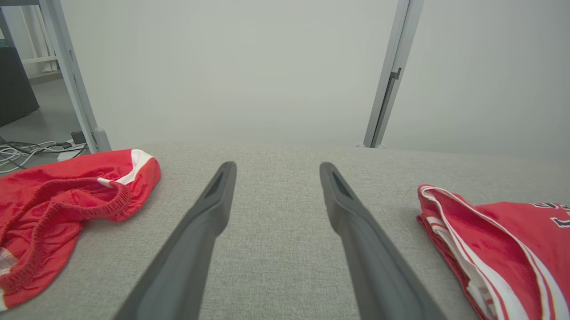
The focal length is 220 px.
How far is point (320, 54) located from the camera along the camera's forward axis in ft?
2.12

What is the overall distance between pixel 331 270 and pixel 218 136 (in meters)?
0.67

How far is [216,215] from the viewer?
3.00 inches

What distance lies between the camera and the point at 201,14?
609 mm

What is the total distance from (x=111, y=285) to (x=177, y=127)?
2.201 ft

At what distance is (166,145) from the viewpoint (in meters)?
0.45

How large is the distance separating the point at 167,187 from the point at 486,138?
0.99 metres

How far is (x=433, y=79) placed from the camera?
0.66 m

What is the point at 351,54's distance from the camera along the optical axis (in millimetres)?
643

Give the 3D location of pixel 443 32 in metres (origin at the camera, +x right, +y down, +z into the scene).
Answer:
(0.453, -0.351, 0.601)

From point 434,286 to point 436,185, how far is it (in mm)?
188

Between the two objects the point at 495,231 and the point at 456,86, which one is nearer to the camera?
the point at 495,231

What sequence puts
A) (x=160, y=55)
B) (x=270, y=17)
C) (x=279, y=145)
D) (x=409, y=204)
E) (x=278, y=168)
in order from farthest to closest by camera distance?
(x=160, y=55) → (x=270, y=17) → (x=279, y=145) → (x=278, y=168) → (x=409, y=204)

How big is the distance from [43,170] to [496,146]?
3.924 feet

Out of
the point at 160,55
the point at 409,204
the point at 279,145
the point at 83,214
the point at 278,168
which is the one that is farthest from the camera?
the point at 160,55

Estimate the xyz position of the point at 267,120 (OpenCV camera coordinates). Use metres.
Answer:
(-0.058, -0.118, 0.755)

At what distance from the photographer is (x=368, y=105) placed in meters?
0.71

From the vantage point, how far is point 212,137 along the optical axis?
796 millimetres

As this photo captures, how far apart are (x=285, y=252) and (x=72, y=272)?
209mm

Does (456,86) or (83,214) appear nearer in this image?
(83,214)

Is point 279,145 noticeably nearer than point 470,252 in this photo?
No

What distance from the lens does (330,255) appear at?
22.6 cm

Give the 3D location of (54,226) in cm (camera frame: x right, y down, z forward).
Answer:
(-24.2, 7.5, 21.6)
